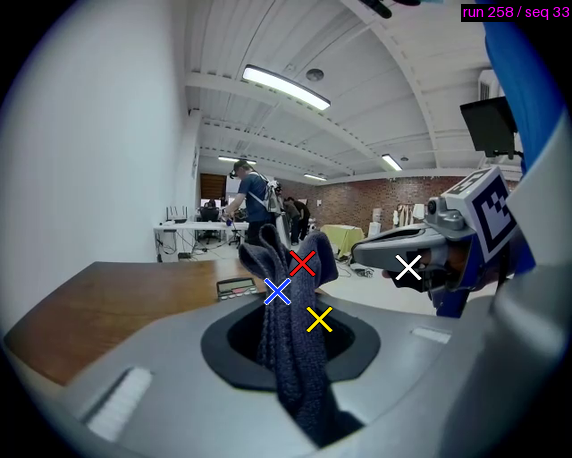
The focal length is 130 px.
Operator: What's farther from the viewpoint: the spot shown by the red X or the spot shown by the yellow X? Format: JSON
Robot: {"answer": "spot shown by the red X"}
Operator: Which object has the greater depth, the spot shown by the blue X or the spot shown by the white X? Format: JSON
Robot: {"answer": "spot shown by the white X"}
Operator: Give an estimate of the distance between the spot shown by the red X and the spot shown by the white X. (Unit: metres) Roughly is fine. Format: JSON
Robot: {"answer_m": 0.11}
